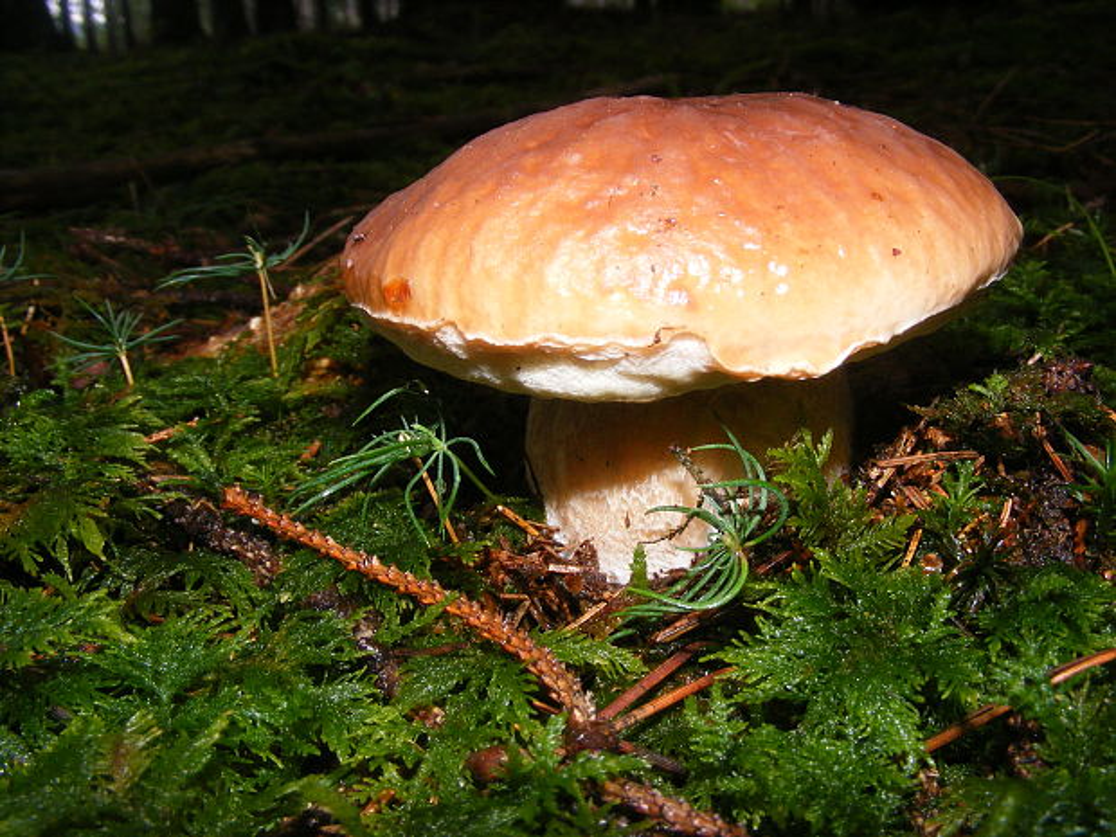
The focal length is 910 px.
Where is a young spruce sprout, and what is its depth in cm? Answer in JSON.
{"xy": [402, 452], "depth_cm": 18.8}
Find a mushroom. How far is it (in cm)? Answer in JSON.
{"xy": [672, 283], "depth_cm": 15.0}
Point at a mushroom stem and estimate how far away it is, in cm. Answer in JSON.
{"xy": [647, 472], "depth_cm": 19.9}
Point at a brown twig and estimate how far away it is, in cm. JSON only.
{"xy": [670, 699], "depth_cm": 16.9}
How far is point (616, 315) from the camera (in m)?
0.15
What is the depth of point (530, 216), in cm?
16.0
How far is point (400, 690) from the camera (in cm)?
16.9
